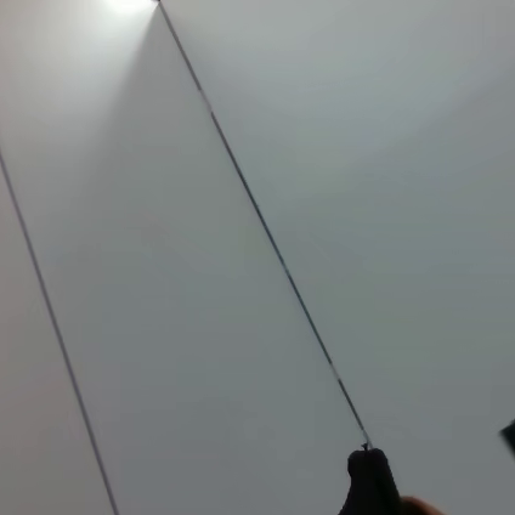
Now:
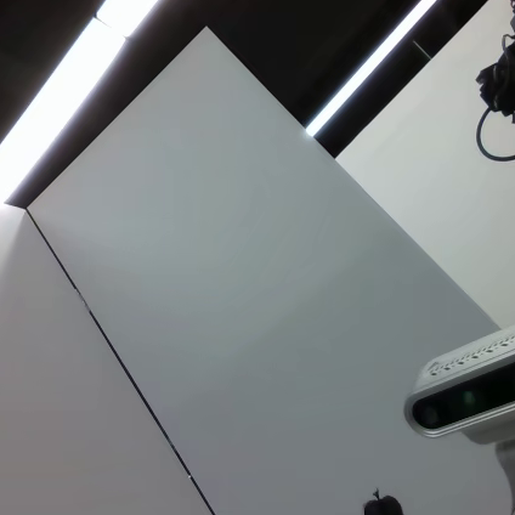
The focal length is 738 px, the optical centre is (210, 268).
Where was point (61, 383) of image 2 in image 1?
[178, 176]
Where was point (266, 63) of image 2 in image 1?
out of view
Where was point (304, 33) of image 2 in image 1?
out of view
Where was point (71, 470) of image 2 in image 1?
[180, 255]
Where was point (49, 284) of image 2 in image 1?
[175, 82]
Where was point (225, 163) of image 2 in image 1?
out of view
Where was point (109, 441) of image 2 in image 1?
[218, 236]
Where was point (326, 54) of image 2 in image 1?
out of view
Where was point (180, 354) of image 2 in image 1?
[295, 164]
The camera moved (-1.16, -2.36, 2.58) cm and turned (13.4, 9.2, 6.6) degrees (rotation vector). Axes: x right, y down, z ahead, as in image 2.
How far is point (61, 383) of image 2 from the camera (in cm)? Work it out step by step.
Same point in image 1: (178, 176)
Lens distortion: small
With the camera's turn undone = (178, 176) rotated by (-13.4, -9.2, -6.6) degrees = (57, 361)
Parallax in y = 361 - 383 = -22 px
Pixels from centre = 361 - 268 = 93 px
Depth = (focal length * move down - pixels from centre * move ahead) / parallax = (738 * (-2.36) - 93 * 2.58) / (-22) = (-1741.68 - 239.94) / (-22) = -1981.62 / (-22) = 90.1 cm
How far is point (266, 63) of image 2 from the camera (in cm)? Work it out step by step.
Same point in image 1: out of view, so can't triangulate
Depth by eye: about 328.4 cm
